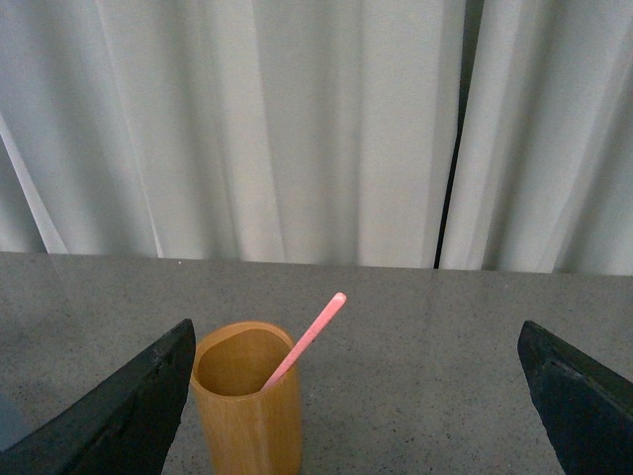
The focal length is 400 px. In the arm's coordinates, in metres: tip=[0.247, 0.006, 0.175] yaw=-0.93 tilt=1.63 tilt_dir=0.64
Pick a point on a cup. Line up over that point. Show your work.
Cup: pixel (251, 426)
Spot straight below the gripper: below the image
Error right in the image ≈ -0.059 m
Error up in the image ≈ 0.108 m
Image right, in the arm's axes = (cos(yaw), sin(yaw)) = (cos(-0.93), sin(-0.93)) = (0.598, -0.802)
Image up, in the arm's axes = (-sin(yaw), cos(yaw)) = (0.802, 0.598)
Move = error right × image right + error up × image up = -0.059 × (0.598, -0.802) + 0.108 × (0.802, 0.598) = (0.051, 0.112) m
New position = tip + move = (0.247, 0.006) + (0.051, 0.112) = (0.298, 0.118) m
Distance to move = √(0.051² + 0.112²) = 0.123 m
Lined up before the move (within 0.02 m)? 0.123 ≥ 0.02, so no
